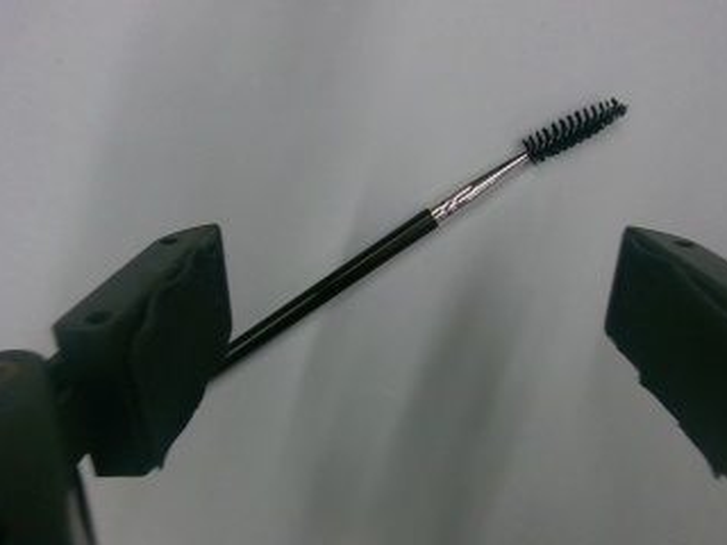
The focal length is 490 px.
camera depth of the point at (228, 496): 148 mm
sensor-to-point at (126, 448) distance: 72 mm
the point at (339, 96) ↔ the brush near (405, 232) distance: 43 mm
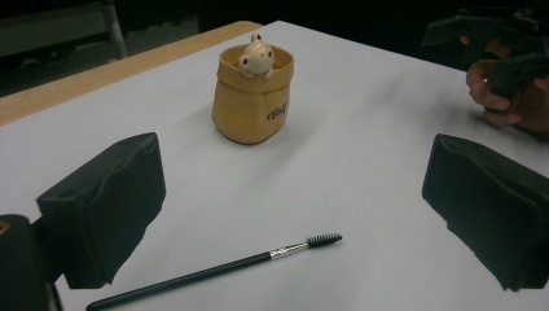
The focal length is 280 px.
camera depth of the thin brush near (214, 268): 189 mm
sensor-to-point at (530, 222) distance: 59 mm
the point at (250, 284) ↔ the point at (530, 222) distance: 163 mm
